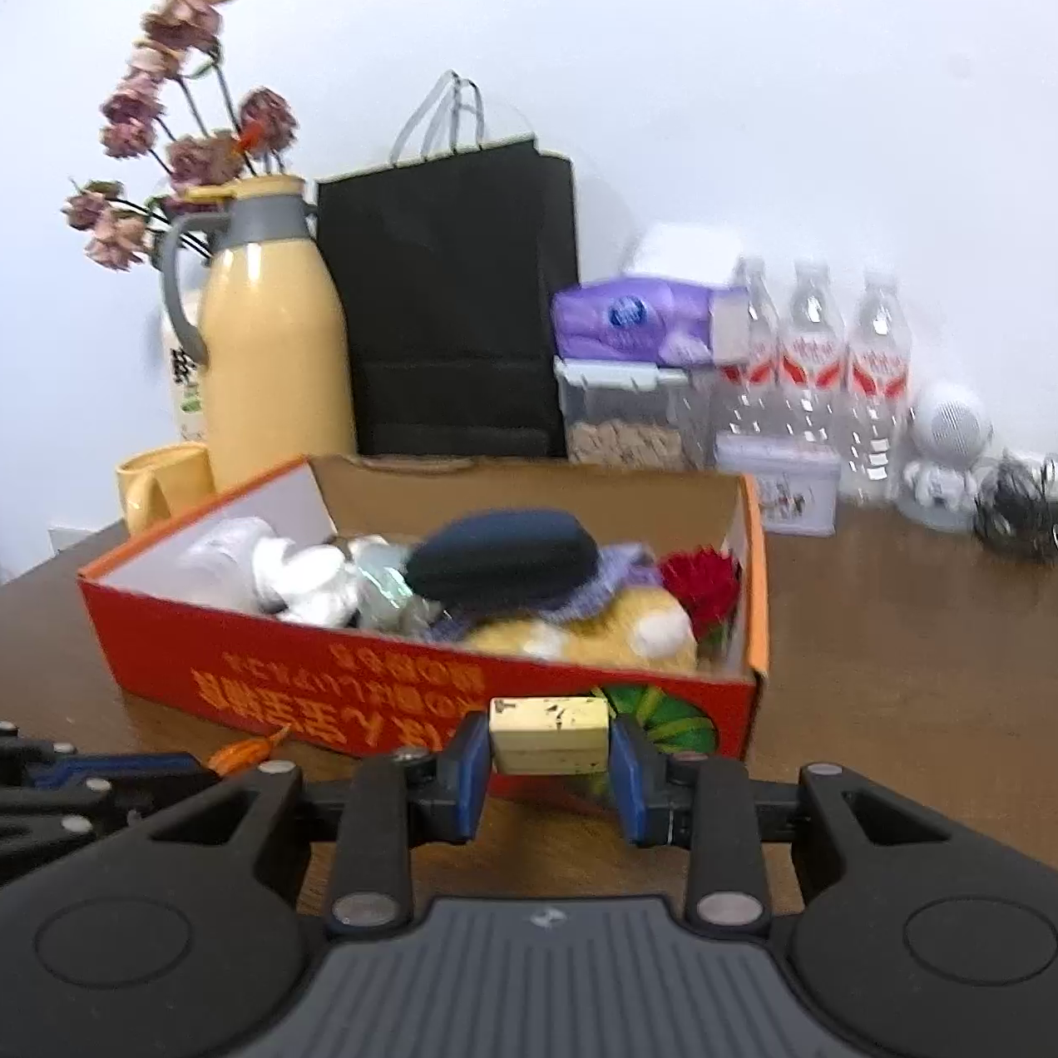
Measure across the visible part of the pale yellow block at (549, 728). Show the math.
True size ≈ 1.9 cm
Endpoints: (549, 697), (551, 776)
Size in the image = √((551 - 549)² + (776 - 697)²) = 79 px
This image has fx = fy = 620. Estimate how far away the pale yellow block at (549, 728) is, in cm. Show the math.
Distance from the camera = focal length × true size / size in the image = 620 × 1.9 / 79 = 14.9 cm
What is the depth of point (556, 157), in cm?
47.2
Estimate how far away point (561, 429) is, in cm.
53.9
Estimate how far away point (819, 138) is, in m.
0.436
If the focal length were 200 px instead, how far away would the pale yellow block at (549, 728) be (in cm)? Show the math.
Distance from the camera = focal length × true size / size in the image = 200 × 1.9 / 79 = 4.8 cm
